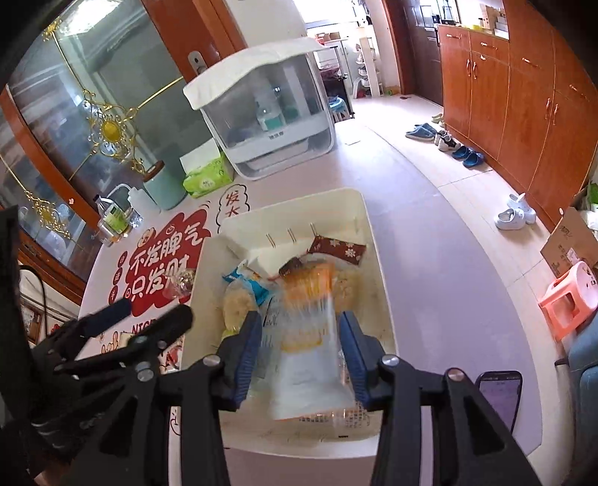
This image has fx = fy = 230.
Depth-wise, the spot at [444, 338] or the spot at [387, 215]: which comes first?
The nearer one is the spot at [444, 338].
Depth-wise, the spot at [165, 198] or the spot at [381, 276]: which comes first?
The nearer one is the spot at [381, 276].
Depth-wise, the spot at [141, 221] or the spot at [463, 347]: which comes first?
The nearer one is the spot at [463, 347].
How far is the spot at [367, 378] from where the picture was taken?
The depth is 7.2 centimeters.
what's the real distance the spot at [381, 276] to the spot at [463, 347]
Straight line: 15.7 centimeters.
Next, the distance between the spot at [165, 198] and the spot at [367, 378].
Just about 70.1 centimeters.
